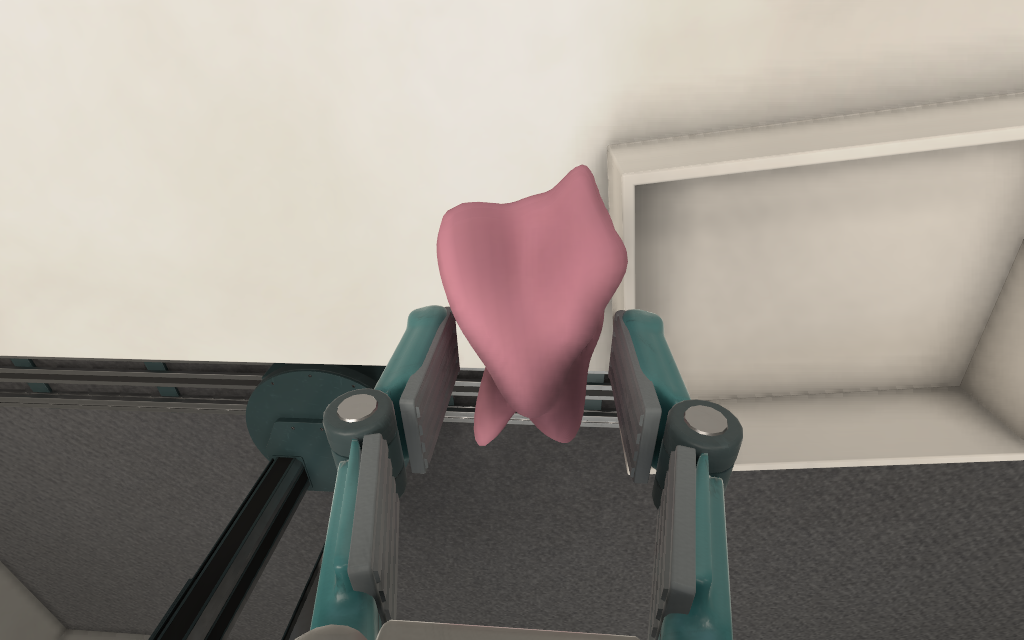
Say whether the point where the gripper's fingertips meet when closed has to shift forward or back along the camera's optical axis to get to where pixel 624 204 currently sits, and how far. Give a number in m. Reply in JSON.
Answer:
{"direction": "forward", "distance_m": 0.152}

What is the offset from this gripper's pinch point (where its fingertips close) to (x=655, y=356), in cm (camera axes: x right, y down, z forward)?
(3.0, -0.4, -1.8)

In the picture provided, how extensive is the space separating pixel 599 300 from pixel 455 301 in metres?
0.037

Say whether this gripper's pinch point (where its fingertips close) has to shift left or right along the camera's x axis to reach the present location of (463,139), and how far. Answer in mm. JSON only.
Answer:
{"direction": "left", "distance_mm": 43}

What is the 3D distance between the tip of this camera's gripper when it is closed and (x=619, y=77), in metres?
0.278

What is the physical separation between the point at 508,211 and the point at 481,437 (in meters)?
0.079

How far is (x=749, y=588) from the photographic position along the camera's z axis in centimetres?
183.8

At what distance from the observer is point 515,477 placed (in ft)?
5.271

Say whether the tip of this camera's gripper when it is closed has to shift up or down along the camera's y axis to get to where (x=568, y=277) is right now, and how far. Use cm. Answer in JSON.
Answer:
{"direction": "up", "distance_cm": 2.4}

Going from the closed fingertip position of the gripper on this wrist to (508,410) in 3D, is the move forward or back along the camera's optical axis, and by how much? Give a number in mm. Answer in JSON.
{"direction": "forward", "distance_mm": 22}

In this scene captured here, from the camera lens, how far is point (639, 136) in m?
0.350

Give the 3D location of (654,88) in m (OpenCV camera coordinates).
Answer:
(0.101, -0.164, 0.333)

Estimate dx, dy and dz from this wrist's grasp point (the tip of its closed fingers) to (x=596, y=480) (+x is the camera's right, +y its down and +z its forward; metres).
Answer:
(0.279, 0.528, 1.450)

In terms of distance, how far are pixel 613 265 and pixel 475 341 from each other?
40 millimetres

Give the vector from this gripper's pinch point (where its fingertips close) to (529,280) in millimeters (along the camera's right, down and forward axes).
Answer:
(-1, -24, -11)

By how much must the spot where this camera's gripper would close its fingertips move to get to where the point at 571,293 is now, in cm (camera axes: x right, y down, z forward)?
(0.9, -2.0, -1.7)

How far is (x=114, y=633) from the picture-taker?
7.939 ft

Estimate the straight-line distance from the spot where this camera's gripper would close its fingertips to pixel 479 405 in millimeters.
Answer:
36

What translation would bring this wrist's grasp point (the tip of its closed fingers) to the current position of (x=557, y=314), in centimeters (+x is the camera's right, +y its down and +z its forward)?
(0.6, -1.5, -1.8)

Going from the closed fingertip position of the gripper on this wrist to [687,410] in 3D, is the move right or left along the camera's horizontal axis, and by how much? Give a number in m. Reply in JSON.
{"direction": "right", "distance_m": 0.031}
